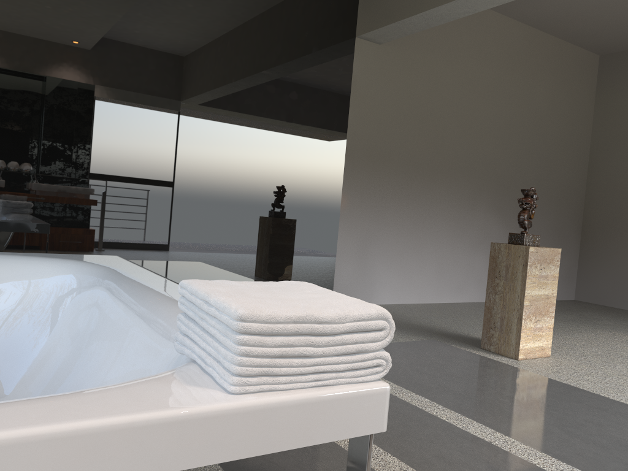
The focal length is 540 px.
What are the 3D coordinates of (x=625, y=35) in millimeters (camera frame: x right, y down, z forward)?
(3374, -2112, 5895)

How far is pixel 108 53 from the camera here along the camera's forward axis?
141 inches

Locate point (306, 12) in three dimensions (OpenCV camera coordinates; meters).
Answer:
(-0.06, -1.75, 4.37)

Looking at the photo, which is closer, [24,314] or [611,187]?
[24,314]

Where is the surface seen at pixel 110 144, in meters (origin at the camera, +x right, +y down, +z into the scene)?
(-1.36, -0.57, 3.63)

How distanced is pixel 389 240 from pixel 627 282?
3152 millimetres

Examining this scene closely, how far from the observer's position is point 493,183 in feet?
18.8

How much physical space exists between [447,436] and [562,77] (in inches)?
215

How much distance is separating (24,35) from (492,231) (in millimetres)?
4576

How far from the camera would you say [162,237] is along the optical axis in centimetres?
386

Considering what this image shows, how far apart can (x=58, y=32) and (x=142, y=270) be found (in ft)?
6.98

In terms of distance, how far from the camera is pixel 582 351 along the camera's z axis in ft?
12.2

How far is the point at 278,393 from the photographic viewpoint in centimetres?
83

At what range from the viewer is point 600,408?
2513 mm

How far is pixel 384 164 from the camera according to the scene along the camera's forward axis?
16.1 ft

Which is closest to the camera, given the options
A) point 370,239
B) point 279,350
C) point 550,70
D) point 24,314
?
point 279,350

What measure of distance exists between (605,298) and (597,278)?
0.85 feet

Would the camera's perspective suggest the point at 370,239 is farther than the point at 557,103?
No

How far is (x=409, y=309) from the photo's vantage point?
4879 millimetres

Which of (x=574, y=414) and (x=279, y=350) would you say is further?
(x=574, y=414)

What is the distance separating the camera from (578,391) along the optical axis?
276cm

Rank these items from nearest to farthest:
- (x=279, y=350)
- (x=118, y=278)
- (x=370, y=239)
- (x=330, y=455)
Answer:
(x=279, y=350) < (x=330, y=455) < (x=118, y=278) < (x=370, y=239)

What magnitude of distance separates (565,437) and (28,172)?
324 centimetres
